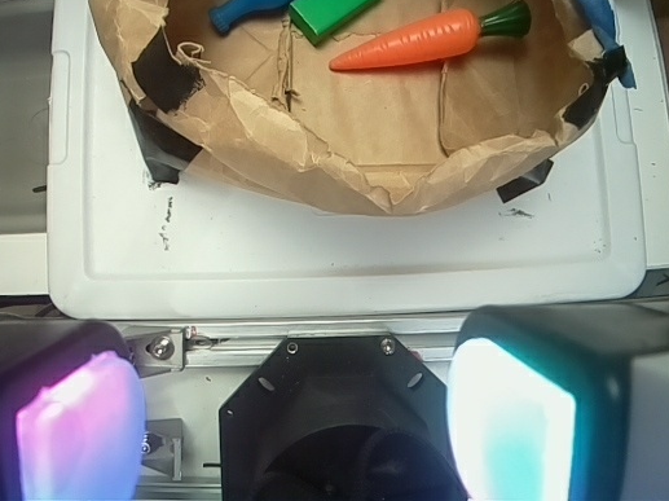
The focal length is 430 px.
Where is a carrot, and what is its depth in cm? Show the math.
Pixel: (449, 34)
Opposite edges: (330, 63), (530, 13)
Apparent size = sqrt((530 - 330)**2 + (63 - 13)**2) = 206 px
True size ~ 12.8 cm
Depth = focal length * true size / apparent size = 430 * 12.8 / 206 = 26.7 cm
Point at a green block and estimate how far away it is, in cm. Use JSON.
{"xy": [325, 8], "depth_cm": 28.0}
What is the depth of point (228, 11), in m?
0.285
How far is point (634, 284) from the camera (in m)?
0.278
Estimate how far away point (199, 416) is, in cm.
28.3
